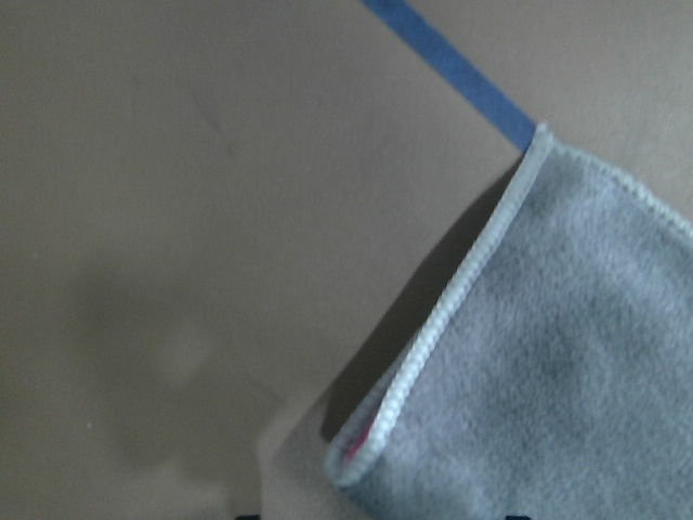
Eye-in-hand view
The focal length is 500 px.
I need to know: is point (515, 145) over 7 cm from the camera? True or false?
True
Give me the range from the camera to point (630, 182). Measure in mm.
Roughly 168 mm
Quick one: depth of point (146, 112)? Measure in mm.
Roughly 156 mm
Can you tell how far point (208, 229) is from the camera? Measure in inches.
Roughly 6.2 in
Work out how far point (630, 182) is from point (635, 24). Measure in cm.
Roughly 5.5 cm
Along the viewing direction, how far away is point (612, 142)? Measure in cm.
Roughly 17.0 cm
